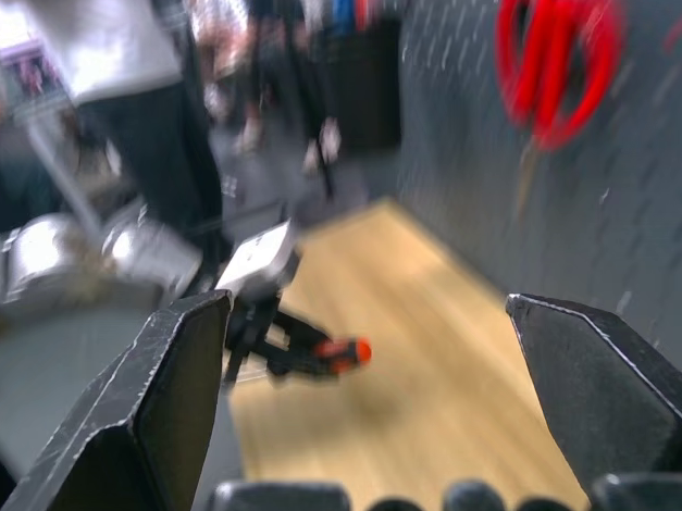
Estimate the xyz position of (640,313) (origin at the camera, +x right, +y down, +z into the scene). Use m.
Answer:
(0.199, 0.039, 0.283)

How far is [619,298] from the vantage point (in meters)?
0.295

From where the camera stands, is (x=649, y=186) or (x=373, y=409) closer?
(x=649, y=186)

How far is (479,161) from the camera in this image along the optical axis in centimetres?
39.4

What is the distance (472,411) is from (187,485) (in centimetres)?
28.7

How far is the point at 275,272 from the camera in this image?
1.026ft

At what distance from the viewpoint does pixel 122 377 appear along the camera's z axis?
2.52 inches

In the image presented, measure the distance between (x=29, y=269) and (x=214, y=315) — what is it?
279 millimetres

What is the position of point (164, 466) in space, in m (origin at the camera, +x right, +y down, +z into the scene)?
(-0.027, 0.032, 0.064)

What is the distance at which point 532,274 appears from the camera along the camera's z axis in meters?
0.385

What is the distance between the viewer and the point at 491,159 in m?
0.374

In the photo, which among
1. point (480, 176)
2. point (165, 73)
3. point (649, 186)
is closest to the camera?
point (649, 186)

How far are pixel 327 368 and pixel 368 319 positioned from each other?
0.098 metres

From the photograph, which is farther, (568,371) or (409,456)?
(409,456)

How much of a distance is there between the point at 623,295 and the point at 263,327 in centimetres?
25.5

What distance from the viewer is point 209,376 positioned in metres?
0.084

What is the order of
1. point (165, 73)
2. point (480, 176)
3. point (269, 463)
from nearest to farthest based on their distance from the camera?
point (269, 463) < point (480, 176) < point (165, 73)

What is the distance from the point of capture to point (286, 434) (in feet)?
1.095

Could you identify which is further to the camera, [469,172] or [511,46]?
[469,172]

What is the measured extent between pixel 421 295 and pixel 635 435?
376 mm

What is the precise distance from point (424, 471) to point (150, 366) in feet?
0.894

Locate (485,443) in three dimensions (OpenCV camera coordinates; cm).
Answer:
(10.1, 13.0, 29.6)

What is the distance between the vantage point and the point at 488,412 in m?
0.314
